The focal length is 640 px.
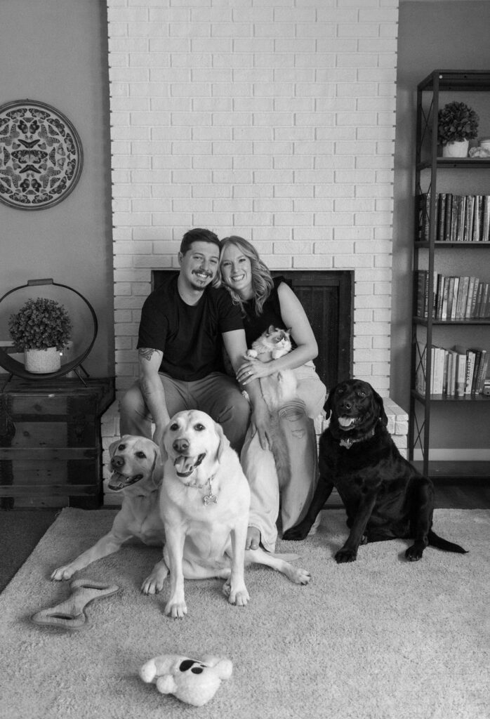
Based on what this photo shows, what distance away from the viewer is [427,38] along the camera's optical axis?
11.2 feet

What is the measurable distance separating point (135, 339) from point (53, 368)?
462 millimetres

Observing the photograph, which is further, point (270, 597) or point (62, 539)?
point (62, 539)

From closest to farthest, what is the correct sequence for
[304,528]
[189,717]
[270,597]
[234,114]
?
[189,717] < [270,597] < [304,528] < [234,114]

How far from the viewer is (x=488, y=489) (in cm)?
330

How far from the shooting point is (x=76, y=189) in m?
3.42

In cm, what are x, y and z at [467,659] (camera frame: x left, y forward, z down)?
(-61, 175, 82)

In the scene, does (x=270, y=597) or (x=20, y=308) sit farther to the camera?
(x=20, y=308)

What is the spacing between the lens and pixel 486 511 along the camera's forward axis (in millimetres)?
2914

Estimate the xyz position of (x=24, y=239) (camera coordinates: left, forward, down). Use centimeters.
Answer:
(118, 344, -65)

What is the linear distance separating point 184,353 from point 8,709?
1579 mm

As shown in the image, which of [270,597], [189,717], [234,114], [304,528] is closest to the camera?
[189,717]

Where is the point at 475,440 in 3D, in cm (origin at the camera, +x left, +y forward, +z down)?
(-132, 369, 47)

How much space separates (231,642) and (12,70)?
9.80ft

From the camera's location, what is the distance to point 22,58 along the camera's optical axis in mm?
3324

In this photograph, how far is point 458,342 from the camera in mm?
3625

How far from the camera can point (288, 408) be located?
8.71ft

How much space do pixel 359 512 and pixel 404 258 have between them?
1.67m

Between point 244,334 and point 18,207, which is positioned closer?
point 244,334

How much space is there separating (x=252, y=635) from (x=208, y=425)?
62 centimetres

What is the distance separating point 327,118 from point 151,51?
947mm

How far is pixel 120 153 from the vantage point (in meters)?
3.30

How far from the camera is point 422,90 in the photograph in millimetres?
3402
